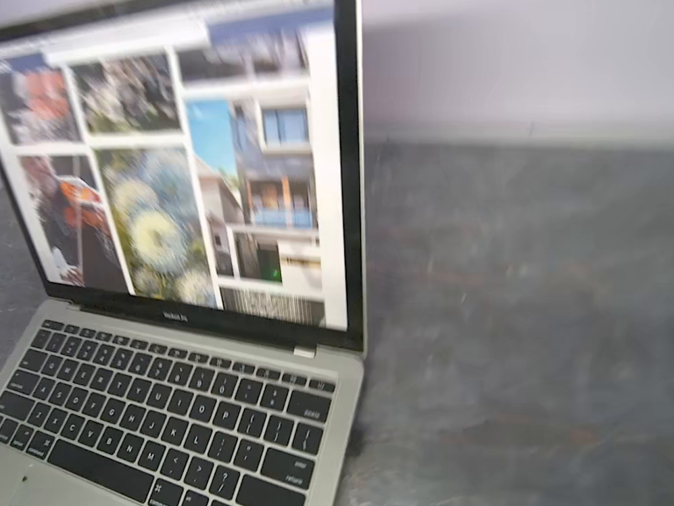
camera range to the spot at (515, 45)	37.5cm
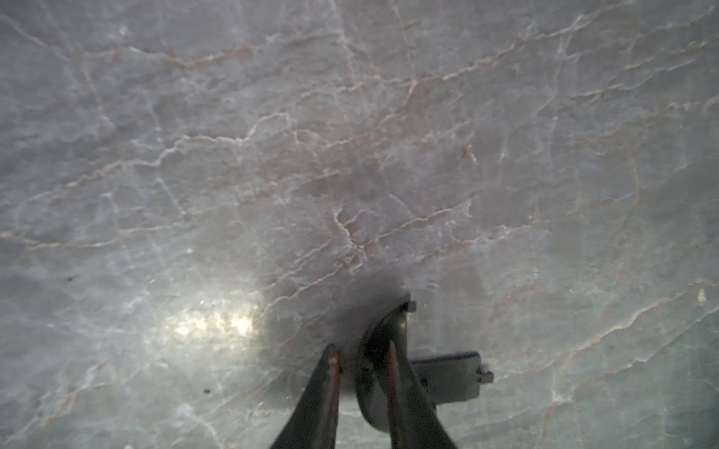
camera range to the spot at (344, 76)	8.2cm
